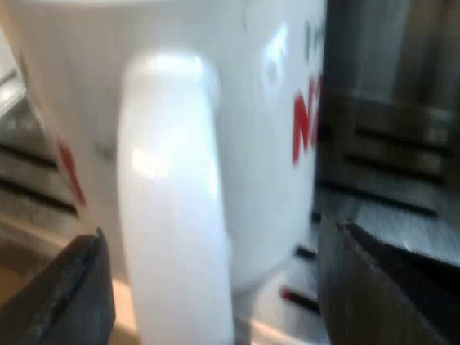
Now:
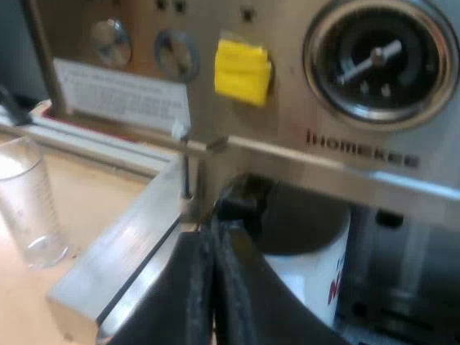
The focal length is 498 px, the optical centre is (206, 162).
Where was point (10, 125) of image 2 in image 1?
out of view
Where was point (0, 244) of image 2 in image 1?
out of view
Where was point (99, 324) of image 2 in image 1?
out of view
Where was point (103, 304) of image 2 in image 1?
out of view
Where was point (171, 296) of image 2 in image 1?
on the gripper
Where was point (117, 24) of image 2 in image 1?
out of view
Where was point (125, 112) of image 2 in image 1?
out of view
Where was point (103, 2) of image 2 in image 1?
out of view
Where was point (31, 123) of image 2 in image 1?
out of view
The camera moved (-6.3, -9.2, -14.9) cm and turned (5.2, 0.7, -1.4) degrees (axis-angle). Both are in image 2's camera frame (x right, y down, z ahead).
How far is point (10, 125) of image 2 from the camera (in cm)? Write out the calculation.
In image 1: out of view, so can't triangulate
Estimated depth ≈ 66.2 cm
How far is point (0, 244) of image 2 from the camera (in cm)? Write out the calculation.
In image 1: out of view, so can't triangulate
Estimated depth ≈ 49.6 cm
